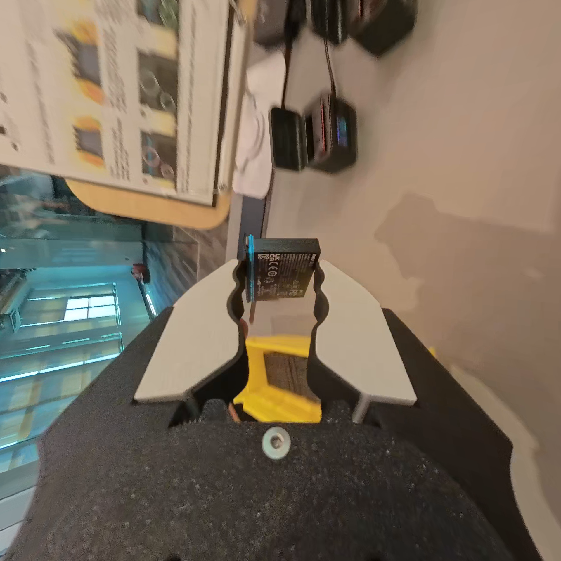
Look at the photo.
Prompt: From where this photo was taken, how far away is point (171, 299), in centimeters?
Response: The camera is 447.6 centimeters from point (171, 299).

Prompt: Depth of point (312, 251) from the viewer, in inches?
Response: Depth: 4.9 inches.

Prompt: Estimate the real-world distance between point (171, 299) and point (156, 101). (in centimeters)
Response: approx 461.7 centimeters

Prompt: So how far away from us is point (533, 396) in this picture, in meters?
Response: I'd say 0.183 meters.

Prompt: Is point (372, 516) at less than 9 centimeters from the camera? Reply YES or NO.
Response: YES

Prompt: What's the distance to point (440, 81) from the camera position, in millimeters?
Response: It's roughly 218 millimeters from the lens.

